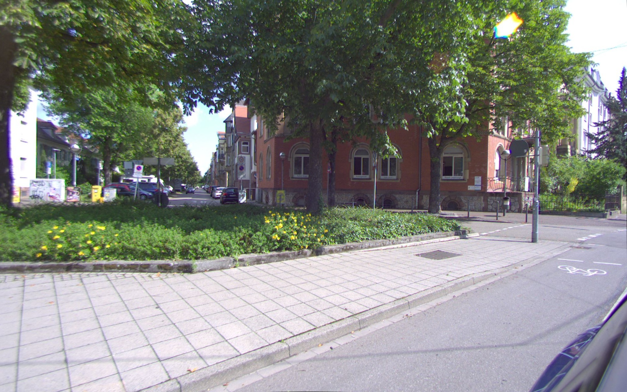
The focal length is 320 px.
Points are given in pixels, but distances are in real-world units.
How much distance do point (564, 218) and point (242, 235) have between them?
63.8 feet

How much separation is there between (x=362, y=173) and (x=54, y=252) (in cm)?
2136

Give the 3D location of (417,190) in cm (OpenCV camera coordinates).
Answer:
(786, -11, 2348)

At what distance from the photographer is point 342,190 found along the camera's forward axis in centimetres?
2455

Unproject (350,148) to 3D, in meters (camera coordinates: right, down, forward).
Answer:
(3.13, -3.18, 24.48)

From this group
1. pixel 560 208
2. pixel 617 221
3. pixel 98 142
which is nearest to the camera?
pixel 617 221

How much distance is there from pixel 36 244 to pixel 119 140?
37.0 metres

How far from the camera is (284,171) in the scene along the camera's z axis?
24.6 meters

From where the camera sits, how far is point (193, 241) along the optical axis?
17.8 ft

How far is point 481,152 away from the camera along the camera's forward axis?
72.4 feet

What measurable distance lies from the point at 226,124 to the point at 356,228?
187 feet

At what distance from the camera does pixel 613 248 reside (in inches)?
367

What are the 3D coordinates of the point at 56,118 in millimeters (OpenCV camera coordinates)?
(-28485, -8010, 36580)

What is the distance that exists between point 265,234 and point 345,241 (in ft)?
6.97

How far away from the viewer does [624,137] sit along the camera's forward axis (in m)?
28.4

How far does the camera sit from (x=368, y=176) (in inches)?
967

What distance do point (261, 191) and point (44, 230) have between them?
82.4 ft

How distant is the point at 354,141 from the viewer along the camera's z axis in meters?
21.0

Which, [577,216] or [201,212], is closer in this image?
[201,212]

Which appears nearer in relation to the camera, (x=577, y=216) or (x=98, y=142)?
(x=577, y=216)

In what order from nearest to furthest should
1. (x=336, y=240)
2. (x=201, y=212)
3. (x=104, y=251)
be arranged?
(x=104, y=251), (x=336, y=240), (x=201, y=212)

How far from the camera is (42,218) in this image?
657cm
